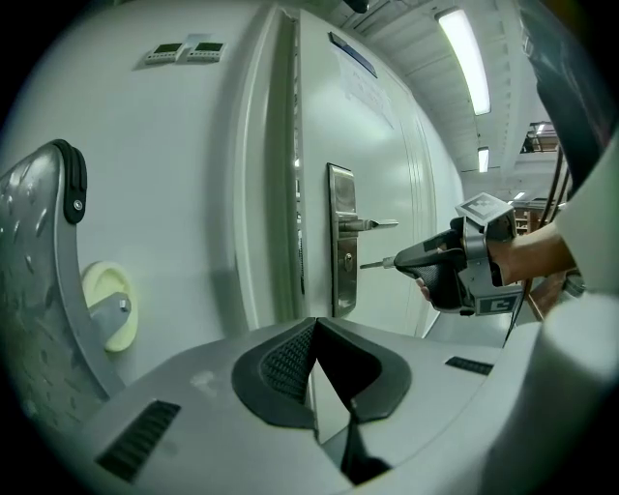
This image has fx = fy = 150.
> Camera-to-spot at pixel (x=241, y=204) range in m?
0.218 meters.
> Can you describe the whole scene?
A white door with a metal lock plate and lever handle stands slightly open beside a pale wall. A hand on the right holds a dark device fitted with blocks carrying black-and-white markers, and long ceiling lights shine above. Gray gripper parts with black pads fill the bottom of the view, and a textured gray panel is at the left.
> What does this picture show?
It shows a wide-angle view from a gripper in front of a slightly open white door, with a person's hand on the right holding a black tool-like device.
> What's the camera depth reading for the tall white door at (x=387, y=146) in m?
0.415 meters.
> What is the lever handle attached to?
The lever handle is on the metal lock plate of the door.
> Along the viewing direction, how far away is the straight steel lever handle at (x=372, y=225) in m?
0.255 meters.
